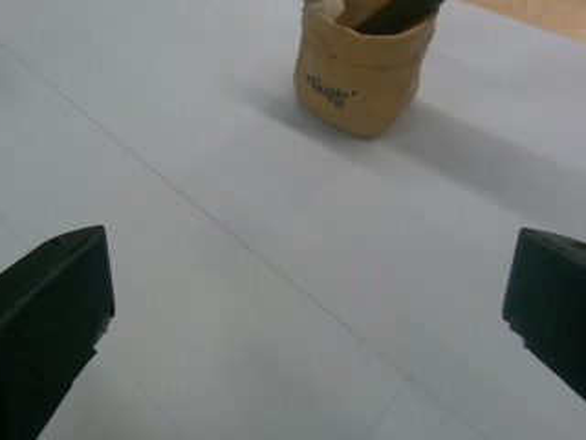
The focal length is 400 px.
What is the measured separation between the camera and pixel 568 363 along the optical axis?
7.8cm

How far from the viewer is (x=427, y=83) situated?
30.5cm

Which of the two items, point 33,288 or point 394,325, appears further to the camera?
point 394,325

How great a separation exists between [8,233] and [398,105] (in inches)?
10.44

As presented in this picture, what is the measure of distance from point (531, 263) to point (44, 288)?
9.4cm

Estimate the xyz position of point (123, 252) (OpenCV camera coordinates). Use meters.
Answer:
(-0.103, 0.020, 0.236)

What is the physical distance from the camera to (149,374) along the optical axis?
198mm

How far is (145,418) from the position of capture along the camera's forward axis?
0.19 meters

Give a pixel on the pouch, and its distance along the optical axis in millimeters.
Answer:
(359, 77), 235 millimeters

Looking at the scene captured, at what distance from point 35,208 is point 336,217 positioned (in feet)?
0.65

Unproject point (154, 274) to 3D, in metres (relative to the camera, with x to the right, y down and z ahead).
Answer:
(-0.081, 0.032, 0.228)

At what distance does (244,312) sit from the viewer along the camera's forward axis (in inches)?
8.44

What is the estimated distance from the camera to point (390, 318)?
0.693 feet

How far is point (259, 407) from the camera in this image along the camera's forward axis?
189mm

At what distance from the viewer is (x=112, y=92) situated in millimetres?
315

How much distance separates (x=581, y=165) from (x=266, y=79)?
22.4 centimetres
